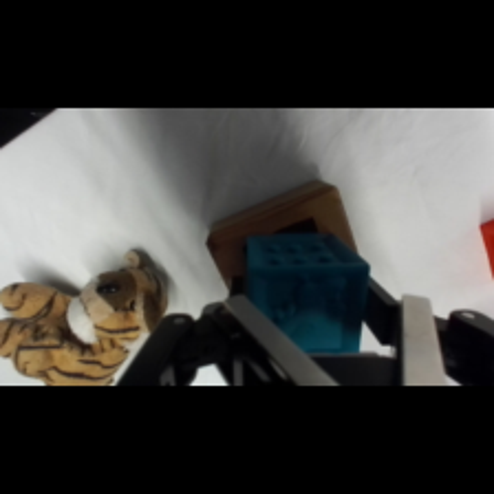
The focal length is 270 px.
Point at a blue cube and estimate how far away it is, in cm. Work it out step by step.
Pixel: (312, 287)
Edges: (248, 293), (364, 293)
Span in pixels = 364 - 248 = 116 px
Actual span ≈ 5.3 cm
Distance = focal length · actual span / span in pixels = 270 · 5.3 / 116 = 12.3 cm
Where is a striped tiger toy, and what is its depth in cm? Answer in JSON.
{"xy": [51, 336], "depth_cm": 17.2}
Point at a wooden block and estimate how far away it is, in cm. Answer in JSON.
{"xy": [320, 203], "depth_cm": 16.0}
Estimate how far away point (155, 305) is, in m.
0.179
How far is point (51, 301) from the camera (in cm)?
19.1
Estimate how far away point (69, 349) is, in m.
0.174
